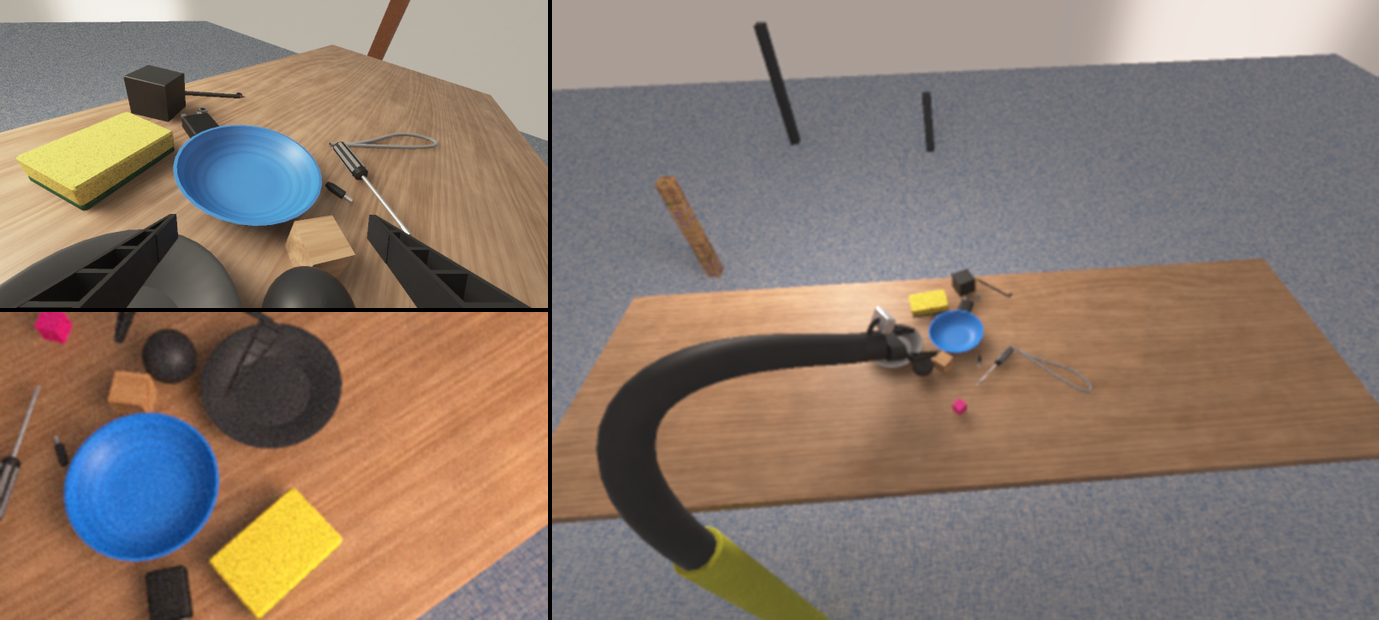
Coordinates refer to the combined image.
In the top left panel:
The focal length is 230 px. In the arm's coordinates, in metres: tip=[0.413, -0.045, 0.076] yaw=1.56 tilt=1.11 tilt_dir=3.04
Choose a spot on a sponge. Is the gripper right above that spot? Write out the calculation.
Sponge: at (98, 158)
Spot straight below the gripper: (255, 281)
Gap right in the picture ≈ -0.149 m
Gap up in the picture ≈ 0.078 m
Picture right, in the arm's axes = (cos(yaw), sin(yaw)) = (cos(1.56), sin(1.56)) = (0.011, 1.000)
Picture up, in the arm's axes = (-sin(yaw), cos(yaw)) = (-1.000, 0.011)
Move = gap right * picture right + gap up * picture up = -0.149 * (0.011, 1.000) + 0.078 * (-1.000, 0.011) = (-0.080, -0.148) m
Target = tip + move = (0.413, -0.045) + (-0.080, -0.148) = (0.333, -0.193) m
Length of the move = sqrt((-0.080)^2 + (-0.148)^2) = 0.168 m
Lined up (within 0.02 m)? 0.168 >= 0.02, so no
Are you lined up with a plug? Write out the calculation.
Plug: at (338, 191)
Spot straight below the gripper: (255, 281)
Gap right in the picture ≈ 0.087 m
Gap up in the picture ≈ 0.099 m
Picture right, in the arm's axes = (cos(yaw), sin(yaw)) = (cos(1.56), sin(1.56)) = (0.011, 1.000)
Picture up, in the arm's axes = (-sin(yaw), cos(yaw)) = (-1.000, 0.011)
Move = gap right * picture right + gap up * picture up = 0.087 * (0.011, 1.000) + 0.099 * (-1.000, 0.011) = (-0.098, 0.088) m
Target = tip + move = (0.413, -0.045) + (-0.098, 0.088) = (0.315, 0.043) m
Length of the move = sqrt((-0.098)^2 + 0.088^2) = 0.132 m
Lined up (within 0.02 m)? 0.132 >= 0.02, so no
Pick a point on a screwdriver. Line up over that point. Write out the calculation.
Screwdriver: at (361, 175)
Spot straight below the gripper: (255, 281)
Gap right in the picture ≈ 0.122 m
Gap up in the picture ≈ 0.128 m
Picture right, in the arm's axes = (cos(yaw), sin(yaw)) = (cos(1.56), sin(1.56)) = (0.011, 1.000)
Picture up, in the arm's axes = (-sin(yaw), cos(yaw)) = (-1.000, 0.011)
Move = gap right * picture right + gap up * picture up = 0.122 * (0.011, 1.000) + 0.128 * (-1.000, 0.011) = (-0.127, 0.123) m
Target = tip + move = (0.413, -0.045) + (-0.127, 0.123) = (0.286, 0.078) m
Length of the move = sqrt((-0.127)^2 + 0.123^2) = 0.177 m
Lined up before the move (within 0.02 m)? 0.177 >= 0.02, so no
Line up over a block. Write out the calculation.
Block: at (318, 245)
Spot straight below the gripper: (255, 281)
Gap right in the picture ≈ 0.042 m
Gap up in the picture ≈ 0.013 m
Picture right, in the arm's axes = (cos(yaw), sin(yaw)) = (cos(1.56), sin(1.56)) = (0.011, 1.000)
Picture up, in the arm's axes = (-sin(yaw), cos(yaw)) = (-1.000, 0.011)
Move = gap right * picture right + gap up * picture up = 0.042 * (0.011, 1.000) + 0.013 * (-1.000, 0.011) = (-0.013, 0.042) m
Target = tip + move = (0.413, -0.045) + (-0.013, 0.042) = (0.400, -0.003) m
Length of the move = sqrt((-0.013)^2 + 0.042^2) = 0.044 m
Lined up before the move (within 0.02 m)? 0.044 >= 0.02, so no
